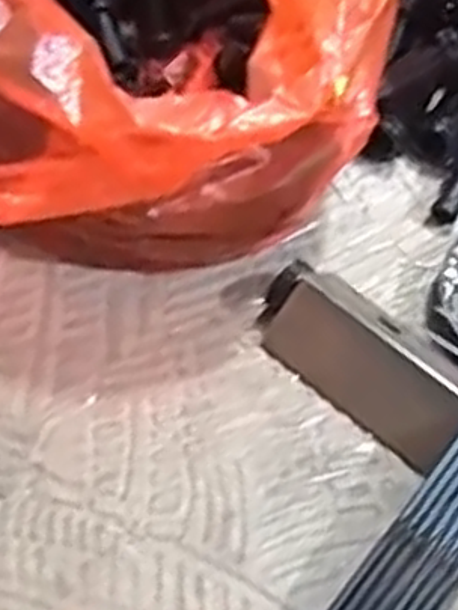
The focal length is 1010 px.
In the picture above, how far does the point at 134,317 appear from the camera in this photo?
43.3 cm

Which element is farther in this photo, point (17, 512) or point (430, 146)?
point (430, 146)

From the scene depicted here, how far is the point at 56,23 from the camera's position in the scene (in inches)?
13.91

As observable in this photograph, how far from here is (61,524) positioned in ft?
1.267

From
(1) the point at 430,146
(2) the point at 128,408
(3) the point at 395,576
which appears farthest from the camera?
(1) the point at 430,146

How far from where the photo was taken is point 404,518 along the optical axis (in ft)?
1.207

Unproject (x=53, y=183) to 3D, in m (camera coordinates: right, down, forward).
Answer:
(-0.065, -0.045, 0.368)

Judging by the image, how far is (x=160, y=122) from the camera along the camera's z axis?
1.112 ft

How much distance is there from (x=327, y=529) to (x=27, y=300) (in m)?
0.158

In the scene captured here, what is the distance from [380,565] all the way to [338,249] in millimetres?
150

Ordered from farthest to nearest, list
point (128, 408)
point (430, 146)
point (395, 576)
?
point (430, 146)
point (128, 408)
point (395, 576)

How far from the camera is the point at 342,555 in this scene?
1.254 feet

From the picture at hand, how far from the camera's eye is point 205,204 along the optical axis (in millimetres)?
403

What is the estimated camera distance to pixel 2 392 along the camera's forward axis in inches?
16.25

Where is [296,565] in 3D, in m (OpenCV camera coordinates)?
(0.025, 0.095, 0.380)

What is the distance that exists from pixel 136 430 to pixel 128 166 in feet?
0.357

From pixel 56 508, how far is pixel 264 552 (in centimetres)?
8.0

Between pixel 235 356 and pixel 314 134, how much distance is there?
3.87 inches

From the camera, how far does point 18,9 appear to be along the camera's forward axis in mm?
350

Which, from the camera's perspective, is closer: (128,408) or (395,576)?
(395,576)

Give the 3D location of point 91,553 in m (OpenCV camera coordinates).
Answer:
(-0.051, 0.091, 0.381)

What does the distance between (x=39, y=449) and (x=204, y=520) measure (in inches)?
2.76
